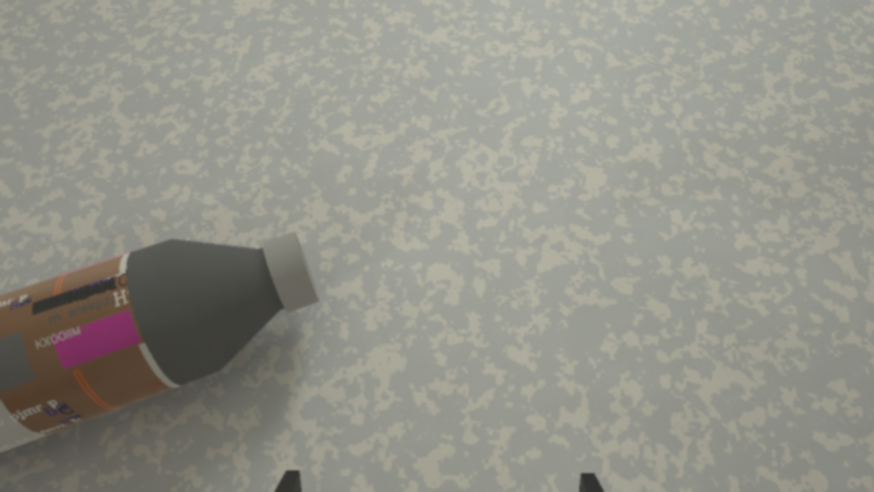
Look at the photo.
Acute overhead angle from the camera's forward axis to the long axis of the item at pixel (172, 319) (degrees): 69
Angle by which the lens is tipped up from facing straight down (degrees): 29
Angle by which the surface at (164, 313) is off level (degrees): 29
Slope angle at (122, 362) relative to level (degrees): 53
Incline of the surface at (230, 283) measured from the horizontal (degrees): 33
